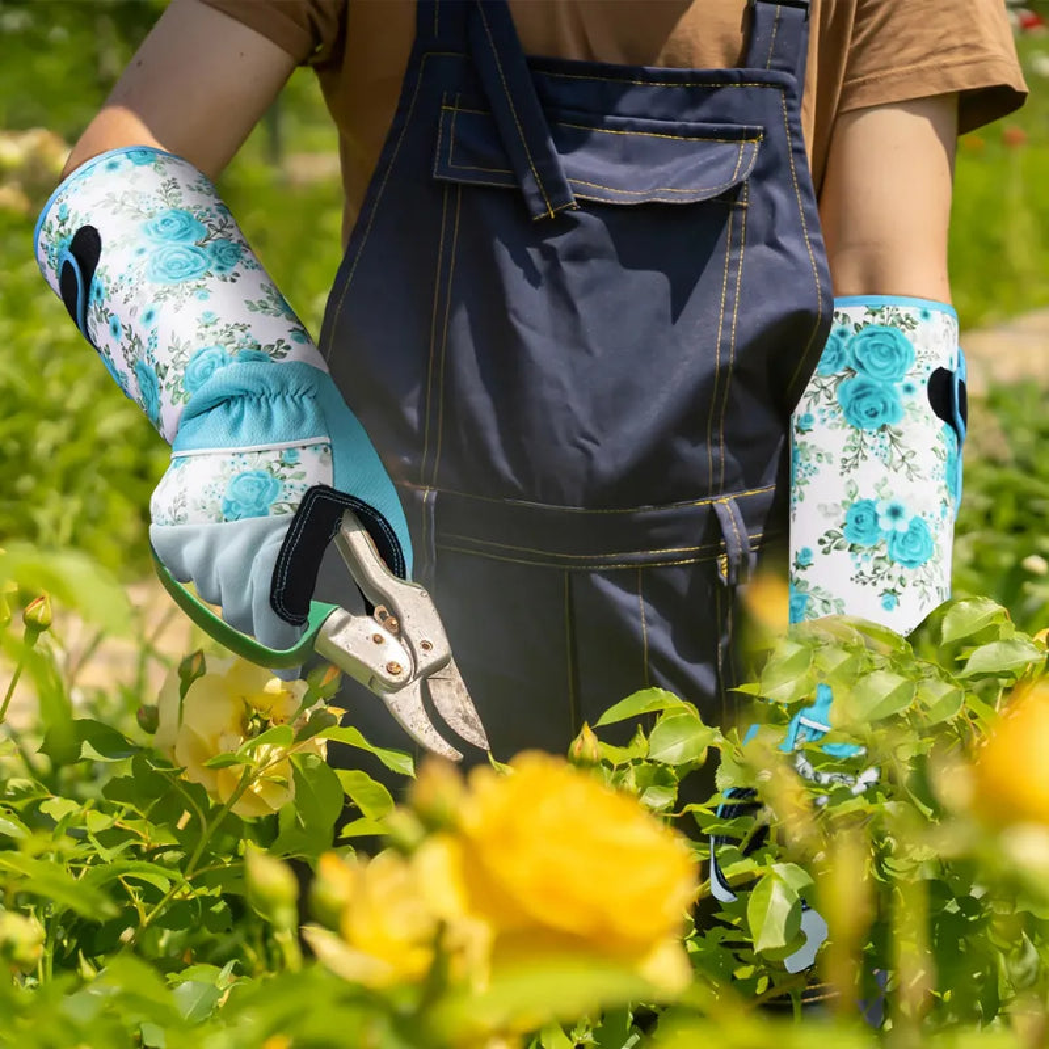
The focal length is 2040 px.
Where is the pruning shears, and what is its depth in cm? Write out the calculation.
Pixel: (369, 644)
Edges: (154, 557), (484, 731)
Size in the image = √((484 − 154)² + (731 − 557)²) = 373 px
Physical size ≈ 21.0 cm
Distance from the camera = focal length × physical size / size in the image = 2040 × 21.0 / 373 = 114.9 cm
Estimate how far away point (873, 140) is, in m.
1.378
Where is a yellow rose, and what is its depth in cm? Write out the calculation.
Pixel: (574, 870)
Edges: (464, 799), (687, 961)
Size in the image = √((687 − 464)² + (961 − 799)²) = 276 px
Physical size ≈ 9.6 cm
Distance from the camera = focal length × physical size / size in the image = 2040 × 9.6 / 276 = 71.0 cm
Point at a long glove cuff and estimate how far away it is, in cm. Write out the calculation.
Pixel: (877, 464)
Edges: (859, 614), (898, 299)
Size in the image = √((898 − 859)² + (614 − 299)²) = 317 px
Physical size ≈ 21.2 cm
Distance from the camera = focal length × physical size / size in the image = 2040 × 21.2 / 317 = 136.4 cm
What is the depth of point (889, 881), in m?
0.949
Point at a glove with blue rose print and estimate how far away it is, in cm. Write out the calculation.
Pixel: (217, 388)
Edges: (98, 156), (307, 609)
Size in the image = √((307 − 98)² + (609 − 156)²) = 499 px
Physical size ≈ 29.2 cm
Distance from the camera = focal length × physical size / size in the image = 2040 × 29.2 / 499 = 119.4 cm
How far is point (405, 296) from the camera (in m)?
1.378
